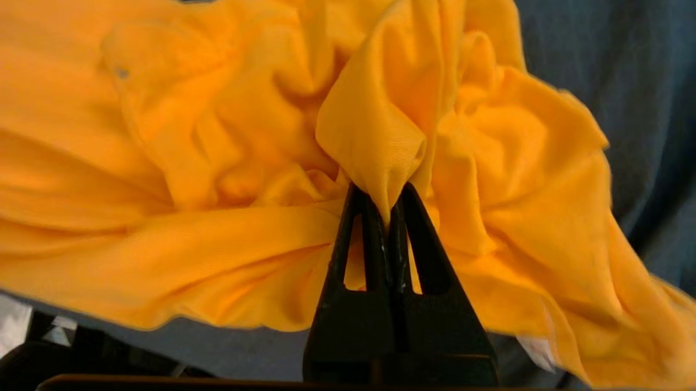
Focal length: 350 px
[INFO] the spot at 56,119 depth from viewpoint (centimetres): 14.7
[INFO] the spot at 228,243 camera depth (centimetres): 14.9
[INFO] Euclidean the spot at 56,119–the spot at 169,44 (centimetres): 6.1
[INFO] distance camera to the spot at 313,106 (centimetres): 14.6
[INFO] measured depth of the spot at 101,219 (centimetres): 16.0
